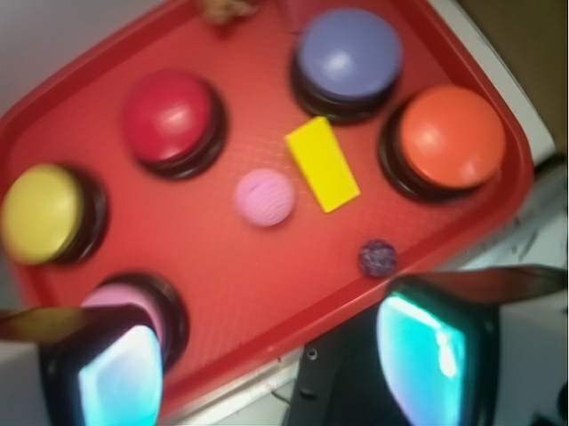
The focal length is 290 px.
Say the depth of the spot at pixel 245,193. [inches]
Estimated at 8 in.

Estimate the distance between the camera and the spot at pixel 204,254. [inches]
It's about 9 in away.

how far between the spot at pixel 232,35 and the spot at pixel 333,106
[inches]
4 in

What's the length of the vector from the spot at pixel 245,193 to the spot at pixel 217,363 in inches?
Close to 5 in.

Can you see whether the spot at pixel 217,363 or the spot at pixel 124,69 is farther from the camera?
It would be the spot at pixel 124,69.

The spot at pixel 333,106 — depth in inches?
8 in or so.

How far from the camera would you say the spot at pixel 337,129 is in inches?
It's 9 in away.

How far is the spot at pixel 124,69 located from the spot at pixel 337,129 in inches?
approx 8 in

